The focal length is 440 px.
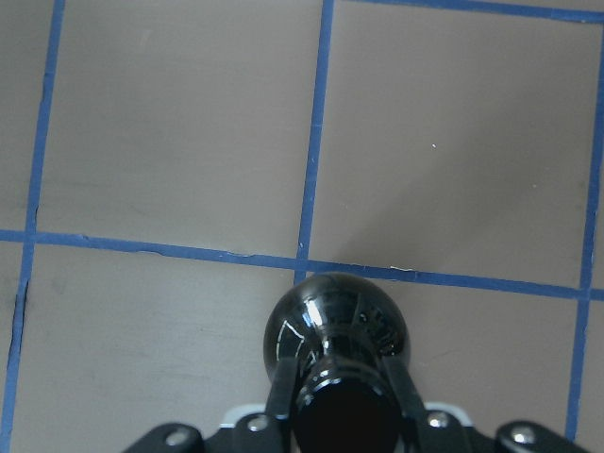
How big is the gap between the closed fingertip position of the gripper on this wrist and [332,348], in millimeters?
13

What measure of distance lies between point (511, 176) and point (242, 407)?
0.305m

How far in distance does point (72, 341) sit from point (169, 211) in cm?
14.1

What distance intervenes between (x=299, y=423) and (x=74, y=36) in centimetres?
40.4

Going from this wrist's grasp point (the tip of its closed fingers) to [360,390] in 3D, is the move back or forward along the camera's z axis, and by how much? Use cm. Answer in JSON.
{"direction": "back", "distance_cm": 3.2}

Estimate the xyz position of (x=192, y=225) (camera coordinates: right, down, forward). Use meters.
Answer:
(-0.100, 0.000, 0.382)

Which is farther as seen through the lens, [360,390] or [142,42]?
[142,42]

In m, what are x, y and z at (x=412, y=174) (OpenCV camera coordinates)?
(0.092, -0.045, 0.378)

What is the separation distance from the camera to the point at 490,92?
1.242 ft

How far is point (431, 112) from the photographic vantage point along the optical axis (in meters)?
0.379

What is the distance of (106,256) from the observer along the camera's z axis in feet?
1.256

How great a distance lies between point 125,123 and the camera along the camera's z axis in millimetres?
386

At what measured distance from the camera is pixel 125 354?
0.380 meters

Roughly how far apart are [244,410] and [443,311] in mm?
190

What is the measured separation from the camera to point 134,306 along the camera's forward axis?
0.381 meters

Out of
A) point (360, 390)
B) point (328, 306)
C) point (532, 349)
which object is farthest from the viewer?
point (532, 349)

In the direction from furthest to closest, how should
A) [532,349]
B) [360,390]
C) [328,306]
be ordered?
[532,349] → [328,306] → [360,390]

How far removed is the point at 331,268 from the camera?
1.237 feet

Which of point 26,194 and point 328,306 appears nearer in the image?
point 328,306

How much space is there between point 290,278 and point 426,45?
0.235m

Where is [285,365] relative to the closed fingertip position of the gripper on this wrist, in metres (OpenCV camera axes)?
(-0.019, -0.009, -0.008)

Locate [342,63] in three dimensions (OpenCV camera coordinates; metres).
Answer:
(0.031, -0.142, 0.383)

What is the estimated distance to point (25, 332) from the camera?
383 mm

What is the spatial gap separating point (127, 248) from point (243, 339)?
12.9 cm

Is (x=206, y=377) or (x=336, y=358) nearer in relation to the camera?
(x=336, y=358)

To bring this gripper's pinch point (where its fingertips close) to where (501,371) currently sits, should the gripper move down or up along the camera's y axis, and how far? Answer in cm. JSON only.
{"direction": "down", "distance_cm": 6.6}

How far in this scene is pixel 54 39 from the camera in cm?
39.0
